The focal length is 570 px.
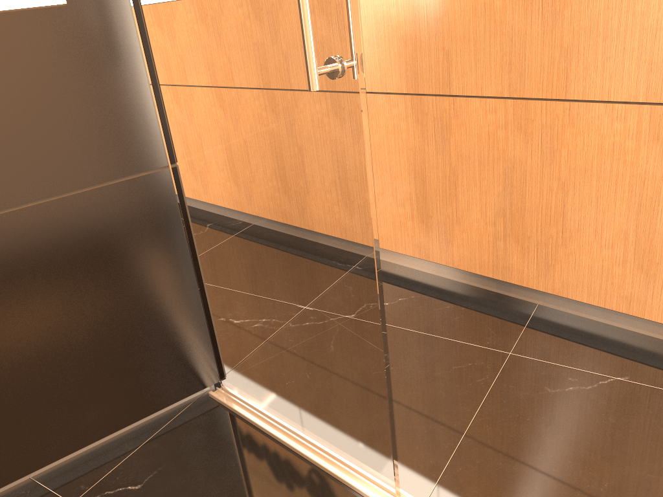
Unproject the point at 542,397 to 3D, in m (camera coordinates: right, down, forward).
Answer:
(0.75, 0.53, 2.05)

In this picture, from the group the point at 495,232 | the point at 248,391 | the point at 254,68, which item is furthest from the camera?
the point at 495,232

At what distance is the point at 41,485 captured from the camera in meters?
1.94

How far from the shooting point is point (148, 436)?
2.10m

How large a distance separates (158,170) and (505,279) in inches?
62.9

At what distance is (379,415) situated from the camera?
1604mm

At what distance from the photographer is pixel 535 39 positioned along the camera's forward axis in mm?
2127

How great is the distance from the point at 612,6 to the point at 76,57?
1.71 metres

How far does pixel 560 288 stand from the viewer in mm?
2444

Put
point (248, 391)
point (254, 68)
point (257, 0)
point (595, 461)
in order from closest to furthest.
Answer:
1. point (257, 0)
2. point (254, 68)
3. point (595, 461)
4. point (248, 391)

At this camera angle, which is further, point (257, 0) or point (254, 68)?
point (254, 68)

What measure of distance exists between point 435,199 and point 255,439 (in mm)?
1376

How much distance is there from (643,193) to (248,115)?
146 centimetres

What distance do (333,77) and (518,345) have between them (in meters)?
1.54

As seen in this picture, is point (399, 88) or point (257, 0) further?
point (399, 88)

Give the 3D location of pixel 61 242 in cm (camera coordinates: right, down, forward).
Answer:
(-83, -2, 177)

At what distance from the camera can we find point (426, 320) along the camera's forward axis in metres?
2.59

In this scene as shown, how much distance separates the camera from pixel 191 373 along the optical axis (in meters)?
2.17

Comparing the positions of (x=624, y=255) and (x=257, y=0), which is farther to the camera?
(x=624, y=255)

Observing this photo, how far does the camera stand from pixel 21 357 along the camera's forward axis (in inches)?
70.6

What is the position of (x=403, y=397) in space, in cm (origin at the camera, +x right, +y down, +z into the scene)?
(27, 55, 213)

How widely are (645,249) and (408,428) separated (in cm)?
111

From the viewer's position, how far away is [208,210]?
1.83 m
